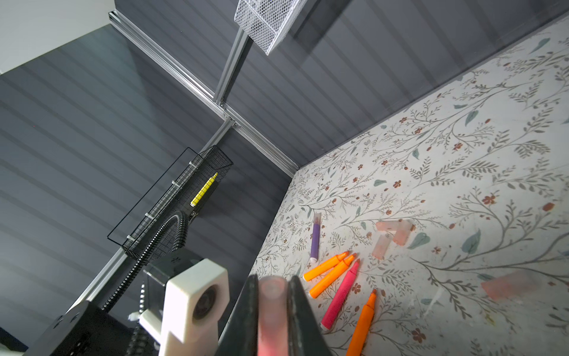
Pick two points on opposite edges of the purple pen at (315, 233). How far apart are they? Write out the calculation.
Physical size: about 13.3 cm
Opposite edges: (313, 263), (318, 213)
Size in pixels = sqrt((318 - 313)^2 + (263 - 213)^2) = 50 px
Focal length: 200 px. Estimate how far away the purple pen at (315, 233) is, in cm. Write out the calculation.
Distance from the camera = focal length * physical size / size in pixels = 200 * 13.3 / 50 = 53.2 cm
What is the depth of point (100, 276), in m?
0.55
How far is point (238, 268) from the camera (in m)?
0.73
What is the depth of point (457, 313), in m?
0.22
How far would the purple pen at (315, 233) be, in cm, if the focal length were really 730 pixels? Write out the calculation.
Distance from the camera = focal length * physical size / size in pixels = 730 * 13.3 / 50 = 194.2 cm
